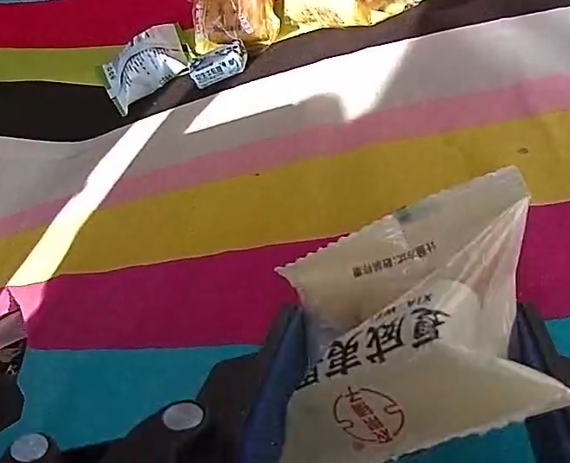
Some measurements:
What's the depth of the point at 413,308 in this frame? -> 0.090 m
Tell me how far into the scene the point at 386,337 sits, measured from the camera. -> 0.089 m
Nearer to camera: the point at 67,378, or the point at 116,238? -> the point at 67,378
